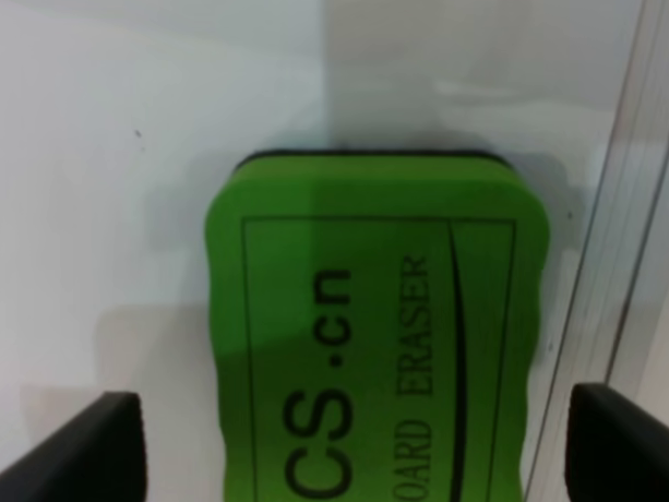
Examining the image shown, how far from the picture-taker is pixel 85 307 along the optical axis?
0.141 meters

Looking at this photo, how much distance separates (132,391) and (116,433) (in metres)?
0.044

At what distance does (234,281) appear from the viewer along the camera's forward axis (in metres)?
0.118

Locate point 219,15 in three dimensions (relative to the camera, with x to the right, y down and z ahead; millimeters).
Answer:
(-20, -42, 118)

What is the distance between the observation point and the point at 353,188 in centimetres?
11.1

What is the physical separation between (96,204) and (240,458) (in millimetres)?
58

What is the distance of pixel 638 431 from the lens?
96mm

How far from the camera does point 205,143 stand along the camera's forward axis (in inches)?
5.01

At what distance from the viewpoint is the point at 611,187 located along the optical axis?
128 millimetres

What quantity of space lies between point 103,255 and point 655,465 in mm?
106

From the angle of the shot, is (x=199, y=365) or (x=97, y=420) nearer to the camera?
(x=97, y=420)

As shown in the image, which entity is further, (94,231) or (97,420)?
(94,231)

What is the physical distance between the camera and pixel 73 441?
97 millimetres

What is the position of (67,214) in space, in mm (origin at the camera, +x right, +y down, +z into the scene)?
(-54, -7, 133)

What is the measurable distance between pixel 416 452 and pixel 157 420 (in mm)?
61

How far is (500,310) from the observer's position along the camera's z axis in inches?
4.64

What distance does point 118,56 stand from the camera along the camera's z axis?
0.122 metres

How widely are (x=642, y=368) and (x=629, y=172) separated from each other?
44 millimetres

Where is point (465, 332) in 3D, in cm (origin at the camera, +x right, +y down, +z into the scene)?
(2.4, 1.5, 11.9)
